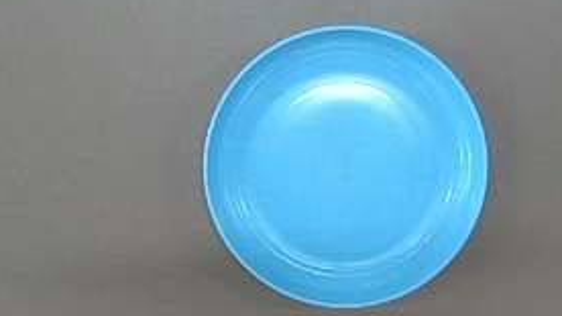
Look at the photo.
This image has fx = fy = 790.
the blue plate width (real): 19.6 cm
